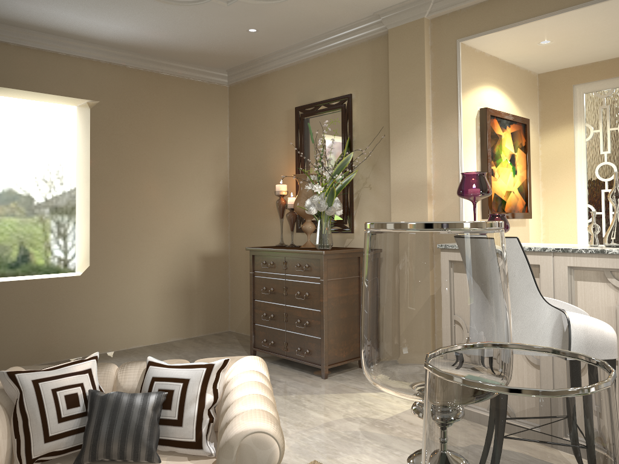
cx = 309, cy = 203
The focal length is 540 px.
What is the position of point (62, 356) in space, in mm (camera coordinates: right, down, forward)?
(-1801, 1115, 3903)

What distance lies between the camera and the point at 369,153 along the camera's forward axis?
3715 millimetres

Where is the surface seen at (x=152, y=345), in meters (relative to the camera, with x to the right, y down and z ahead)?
(-1.27, 1.16, 4.34)

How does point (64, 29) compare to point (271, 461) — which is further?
point (64, 29)

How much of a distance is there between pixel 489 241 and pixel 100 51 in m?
4.00

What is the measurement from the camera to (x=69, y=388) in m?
1.48

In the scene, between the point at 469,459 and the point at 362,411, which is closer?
the point at 469,459

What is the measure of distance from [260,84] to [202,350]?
2261 mm

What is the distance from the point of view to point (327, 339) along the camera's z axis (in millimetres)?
3393

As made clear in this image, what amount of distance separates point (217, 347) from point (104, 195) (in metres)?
1.49

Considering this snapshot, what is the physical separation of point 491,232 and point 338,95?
10.5ft

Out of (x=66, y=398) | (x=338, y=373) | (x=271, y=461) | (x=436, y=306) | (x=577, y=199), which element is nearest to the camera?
(x=436, y=306)

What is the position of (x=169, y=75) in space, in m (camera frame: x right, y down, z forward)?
(-1.19, -1.09, 4.57)

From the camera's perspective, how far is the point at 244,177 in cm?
478

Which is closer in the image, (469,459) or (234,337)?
(469,459)

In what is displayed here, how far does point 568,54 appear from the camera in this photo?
11.4ft

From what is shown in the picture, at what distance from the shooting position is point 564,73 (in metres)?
3.82

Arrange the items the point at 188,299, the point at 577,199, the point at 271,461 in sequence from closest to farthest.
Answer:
the point at 271,461 → the point at 577,199 → the point at 188,299

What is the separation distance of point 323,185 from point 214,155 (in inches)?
65.7

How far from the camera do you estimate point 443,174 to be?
3281 millimetres

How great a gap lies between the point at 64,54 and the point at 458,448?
4141mm

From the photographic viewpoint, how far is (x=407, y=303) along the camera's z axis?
0.83 metres

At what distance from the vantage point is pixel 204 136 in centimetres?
478
